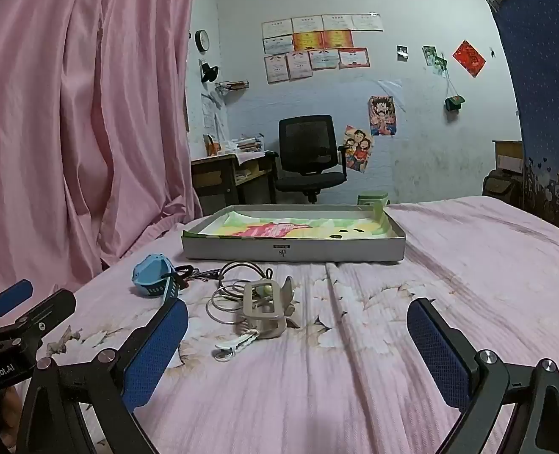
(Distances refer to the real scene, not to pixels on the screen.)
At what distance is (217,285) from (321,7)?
2.67m

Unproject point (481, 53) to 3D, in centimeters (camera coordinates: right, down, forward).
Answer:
(204.7, -180.6, 160.0)

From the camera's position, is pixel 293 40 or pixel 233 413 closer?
pixel 233 413

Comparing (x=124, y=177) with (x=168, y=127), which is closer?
(x=124, y=177)

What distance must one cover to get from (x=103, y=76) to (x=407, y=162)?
2.28m

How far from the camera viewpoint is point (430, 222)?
0.48 meters

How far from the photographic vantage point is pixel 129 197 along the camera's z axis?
2.786ft

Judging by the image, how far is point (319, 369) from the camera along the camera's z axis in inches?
6.47

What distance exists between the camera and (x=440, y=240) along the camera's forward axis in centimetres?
37.3

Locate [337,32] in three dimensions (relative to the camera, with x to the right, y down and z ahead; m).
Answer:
(0.502, -1.789, 1.860)

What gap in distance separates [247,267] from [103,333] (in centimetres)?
21.3

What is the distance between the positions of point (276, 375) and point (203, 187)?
1.16m

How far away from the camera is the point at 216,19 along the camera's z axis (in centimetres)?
192.0

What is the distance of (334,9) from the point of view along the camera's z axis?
1788mm

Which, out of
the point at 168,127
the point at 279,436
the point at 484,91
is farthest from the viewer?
the point at 484,91

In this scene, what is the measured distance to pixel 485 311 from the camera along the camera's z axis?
178 mm

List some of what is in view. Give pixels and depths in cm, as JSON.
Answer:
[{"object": "pink floral bedspread", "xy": [484, 279], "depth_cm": 23.3}, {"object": "small white clip", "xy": [236, 344], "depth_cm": 19.3}, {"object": "shallow cardboard box", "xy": [293, 251], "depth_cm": 36.2}]

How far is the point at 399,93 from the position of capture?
6.332 feet
